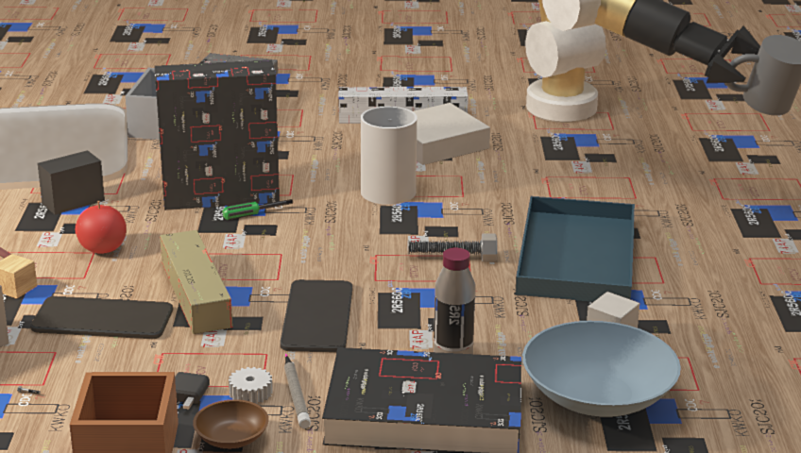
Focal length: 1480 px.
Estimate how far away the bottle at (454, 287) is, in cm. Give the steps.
Real size ≈ 12.1 cm
Edges: (453, 352), (456, 248)
Size in pixels = √((456 - 453)² + (352 - 248)²) = 104 px
Distance = focal length × real size / size in pixels = 1480 × 12.1 / 104 = 172.2 cm
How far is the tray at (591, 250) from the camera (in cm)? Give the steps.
Real size ≈ 14.3 cm
Edges: (522, 245), (632, 254)
Size in pixels = √((632 - 522)² + (254 - 245)²) = 110 px
Distance = focal length × real size / size in pixels = 1480 × 14.3 / 110 = 192.4 cm
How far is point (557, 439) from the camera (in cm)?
155.7
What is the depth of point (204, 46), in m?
2.594
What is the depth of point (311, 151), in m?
2.203
